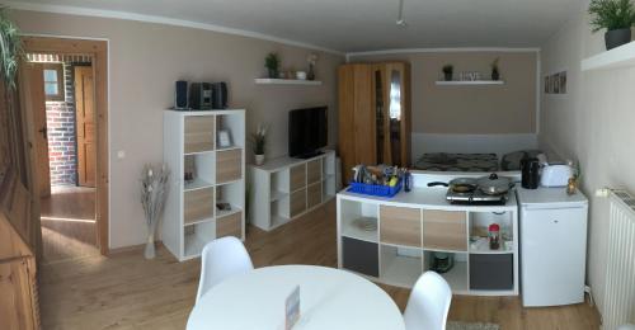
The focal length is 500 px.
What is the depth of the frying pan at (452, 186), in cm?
377.1
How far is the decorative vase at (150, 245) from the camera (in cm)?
466.8
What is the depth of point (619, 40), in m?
2.559
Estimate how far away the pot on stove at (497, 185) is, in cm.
367.2
